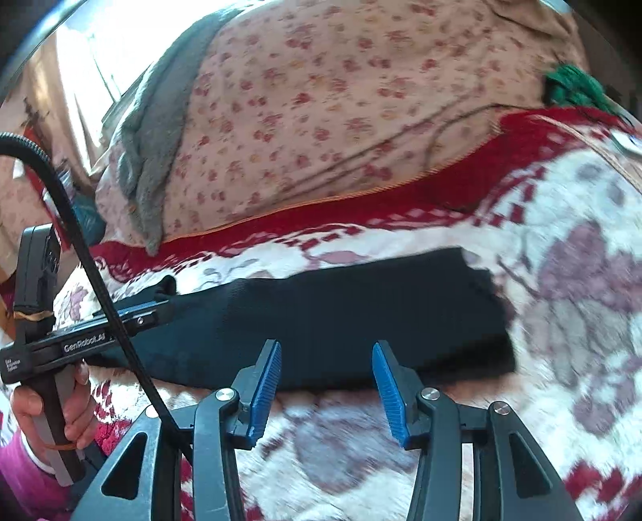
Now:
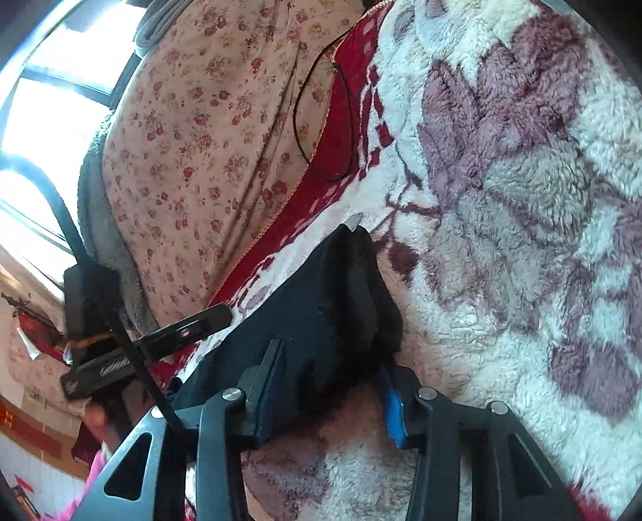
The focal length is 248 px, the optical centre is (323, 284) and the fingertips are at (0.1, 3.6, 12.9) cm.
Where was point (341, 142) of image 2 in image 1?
[467, 185]
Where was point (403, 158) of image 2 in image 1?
[525, 243]
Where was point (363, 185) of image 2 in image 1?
[477, 232]
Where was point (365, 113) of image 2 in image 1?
[509, 185]
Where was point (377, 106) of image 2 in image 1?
[527, 193]
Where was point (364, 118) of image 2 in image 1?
[505, 187]
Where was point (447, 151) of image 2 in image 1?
[565, 269]
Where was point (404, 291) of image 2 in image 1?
[507, 330]
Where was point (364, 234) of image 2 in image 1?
[485, 275]
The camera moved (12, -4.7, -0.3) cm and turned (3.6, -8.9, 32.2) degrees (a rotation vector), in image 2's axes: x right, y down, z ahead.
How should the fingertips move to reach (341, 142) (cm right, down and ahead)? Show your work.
Same point in image 1: (467, 185)
Lens distortion: too large to triangulate
Estimated depth: about 27.1 cm
Right of the camera: about 2.2 cm
Down from the camera: about -17.6 cm
From the fingertips = (right, down, depth) - fingertips = (2.2, -17.6, 27.1) - (0.1, 3.6, 12.9) = (2.1, -21.2, 14.2) cm
Is that point where the fingertips would close? no
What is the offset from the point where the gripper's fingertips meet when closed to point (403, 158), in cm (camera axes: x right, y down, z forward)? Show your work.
Same point in image 1: (525, 243)
Lens distortion: too large to triangulate
Estimated depth: about 16.8 cm
Right of the camera: about 6.2 cm
Down from the camera: about -9.8 cm
From the fingertips = (right, down, depth) - fingertips = (6.2, -9.8, 16.8) - (0.1, 3.6, 12.9) = (6.1, -13.4, 3.9) cm
Is that point where the fingertips would close? no
